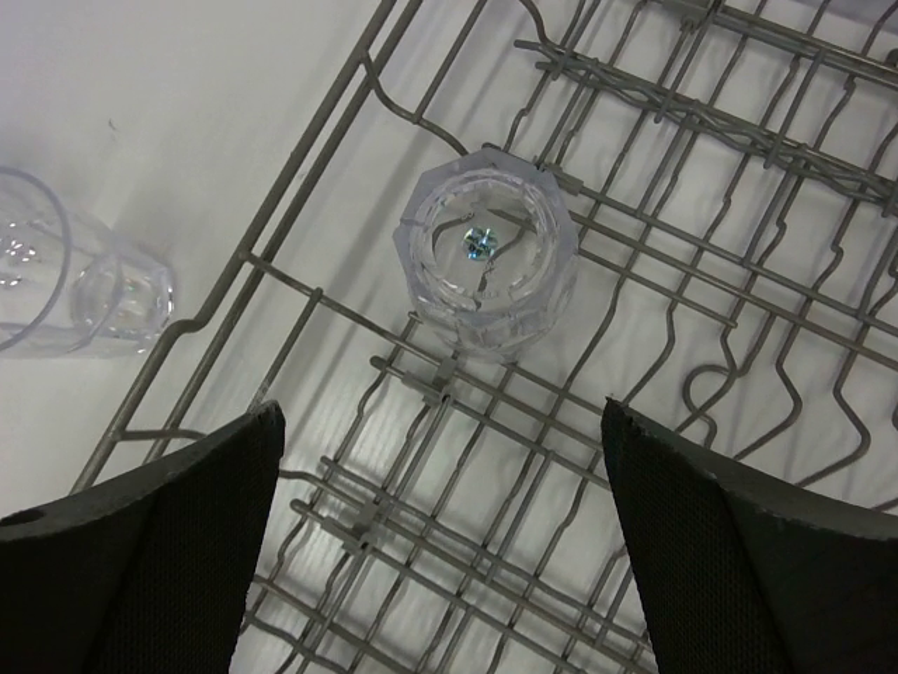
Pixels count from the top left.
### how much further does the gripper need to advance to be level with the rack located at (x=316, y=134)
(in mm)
135 mm.

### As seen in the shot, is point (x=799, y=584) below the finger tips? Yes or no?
Yes.

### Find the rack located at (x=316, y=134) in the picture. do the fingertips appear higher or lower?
Lower.

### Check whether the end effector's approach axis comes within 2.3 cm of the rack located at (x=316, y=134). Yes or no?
No.

